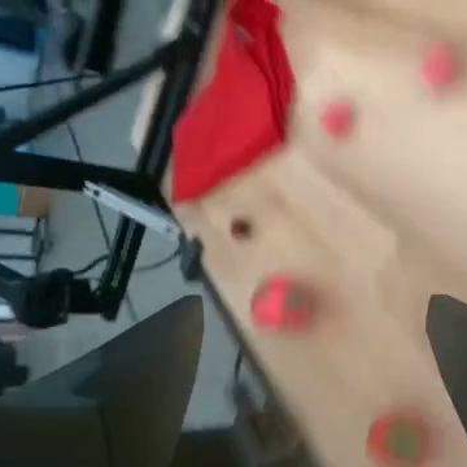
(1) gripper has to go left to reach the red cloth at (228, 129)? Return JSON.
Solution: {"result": true}
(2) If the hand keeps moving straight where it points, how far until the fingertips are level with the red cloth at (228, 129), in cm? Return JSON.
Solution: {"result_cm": 39.8}
